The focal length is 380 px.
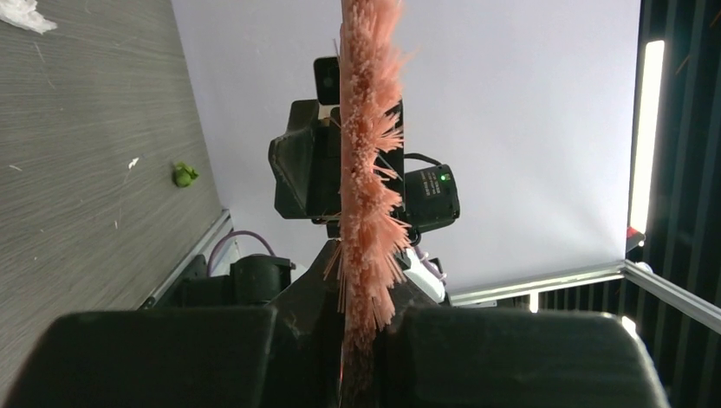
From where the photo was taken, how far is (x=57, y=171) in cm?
32.1

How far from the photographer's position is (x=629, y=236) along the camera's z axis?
3.142ft

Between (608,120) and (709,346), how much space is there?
2203 mm

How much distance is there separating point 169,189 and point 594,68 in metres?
0.86

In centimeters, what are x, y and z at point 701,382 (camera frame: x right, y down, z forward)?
(204.2, 107.0, 221.6)

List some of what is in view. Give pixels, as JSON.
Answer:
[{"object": "white scrap", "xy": [20, 12]}, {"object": "pink brush", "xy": [370, 126]}]

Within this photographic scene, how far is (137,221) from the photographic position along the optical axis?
43.7 cm

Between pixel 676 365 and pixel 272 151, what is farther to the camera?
pixel 676 365

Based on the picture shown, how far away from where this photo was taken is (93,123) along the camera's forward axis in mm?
382

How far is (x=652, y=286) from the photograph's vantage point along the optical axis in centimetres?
84.4

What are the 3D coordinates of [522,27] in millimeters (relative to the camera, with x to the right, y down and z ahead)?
(326, -355, 748)

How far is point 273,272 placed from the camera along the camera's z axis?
1.632 ft

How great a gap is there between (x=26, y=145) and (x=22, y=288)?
0.366 feet

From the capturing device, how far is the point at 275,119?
0.74 m

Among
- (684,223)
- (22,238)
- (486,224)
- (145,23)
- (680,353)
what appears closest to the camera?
(22,238)

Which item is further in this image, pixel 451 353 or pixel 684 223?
pixel 684 223

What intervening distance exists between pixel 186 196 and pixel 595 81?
2.785ft

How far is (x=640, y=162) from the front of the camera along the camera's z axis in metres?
2.21
